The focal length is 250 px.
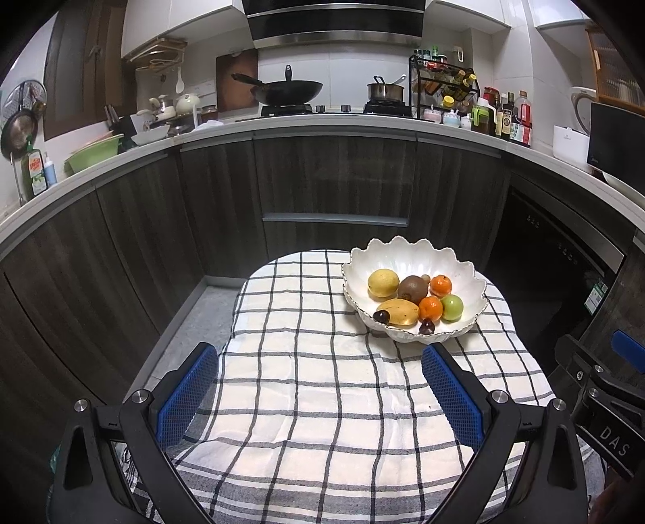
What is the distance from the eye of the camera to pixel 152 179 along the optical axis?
749 mm

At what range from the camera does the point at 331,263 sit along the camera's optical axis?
599 millimetres

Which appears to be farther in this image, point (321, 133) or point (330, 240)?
point (330, 240)

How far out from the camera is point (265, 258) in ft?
3.68

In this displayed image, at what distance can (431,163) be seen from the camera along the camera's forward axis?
0.77m

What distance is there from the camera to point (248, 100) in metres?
1.15

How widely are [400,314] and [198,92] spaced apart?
1653mm

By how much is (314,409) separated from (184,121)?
1.53 meters

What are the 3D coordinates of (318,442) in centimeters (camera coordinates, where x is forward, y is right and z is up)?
(26.3, -0.2, -21.4)

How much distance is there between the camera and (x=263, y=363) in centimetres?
36.8

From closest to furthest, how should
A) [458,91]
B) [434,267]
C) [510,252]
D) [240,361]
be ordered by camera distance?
1. [240,361]
2. [434,267]
3. [510,252]
4. [458,91]

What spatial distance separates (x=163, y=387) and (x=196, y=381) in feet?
0.05

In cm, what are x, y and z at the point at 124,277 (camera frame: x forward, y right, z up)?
(67.1, -68.5, -1.1)

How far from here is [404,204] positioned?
0.88 meters

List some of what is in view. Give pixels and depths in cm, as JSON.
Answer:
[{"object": "green fruit", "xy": [452, 307], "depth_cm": 39.6}, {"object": "white scalloped bowl", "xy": [411, 250], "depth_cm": 54.2}, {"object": "kiwi", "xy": [412, 287], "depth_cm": 43.2}, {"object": "lemon", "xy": [382, 282], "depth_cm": 44.8}, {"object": "checked cloth", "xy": [322, 387], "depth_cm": 33.5}, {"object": "pot", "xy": [385, 91], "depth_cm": 82.1}]

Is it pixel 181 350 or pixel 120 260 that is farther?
pixel 181 350

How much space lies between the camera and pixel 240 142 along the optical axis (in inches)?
31.93

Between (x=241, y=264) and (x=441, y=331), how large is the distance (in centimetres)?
97.9
